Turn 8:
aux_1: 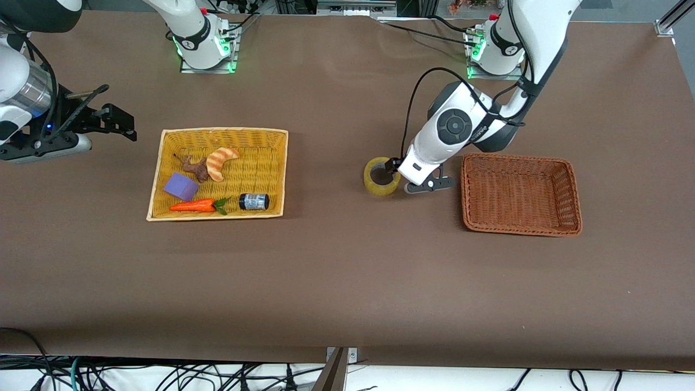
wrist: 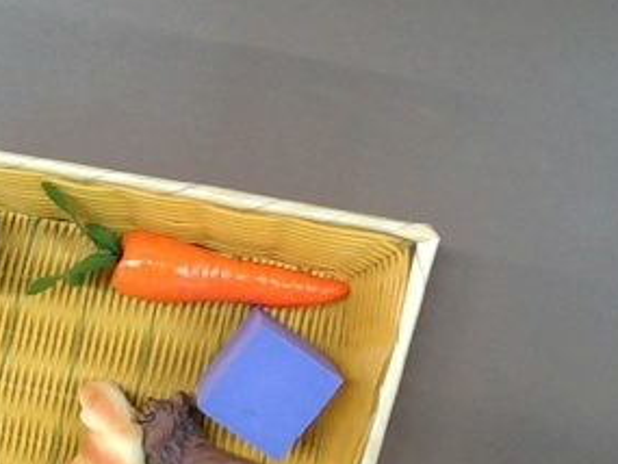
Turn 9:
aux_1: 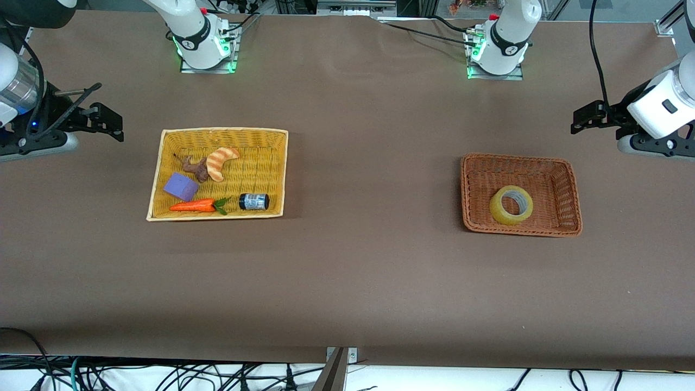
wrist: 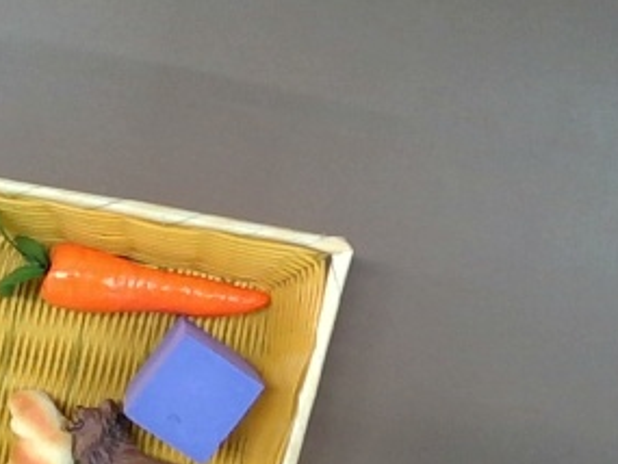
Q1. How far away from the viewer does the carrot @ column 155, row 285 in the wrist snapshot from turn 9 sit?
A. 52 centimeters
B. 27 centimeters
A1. A.

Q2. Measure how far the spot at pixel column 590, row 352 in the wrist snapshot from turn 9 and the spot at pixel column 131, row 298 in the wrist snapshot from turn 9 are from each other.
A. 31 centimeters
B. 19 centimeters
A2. A.

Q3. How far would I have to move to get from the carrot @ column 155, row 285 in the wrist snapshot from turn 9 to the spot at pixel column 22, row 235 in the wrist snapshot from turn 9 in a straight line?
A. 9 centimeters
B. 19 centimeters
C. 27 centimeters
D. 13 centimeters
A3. A.

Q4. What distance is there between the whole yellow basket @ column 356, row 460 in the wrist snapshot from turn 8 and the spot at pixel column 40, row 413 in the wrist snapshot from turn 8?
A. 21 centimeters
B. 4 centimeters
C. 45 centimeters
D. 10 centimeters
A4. A.

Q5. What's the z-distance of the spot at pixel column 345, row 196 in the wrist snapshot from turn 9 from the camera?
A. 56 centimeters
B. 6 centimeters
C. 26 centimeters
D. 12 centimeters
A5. A.

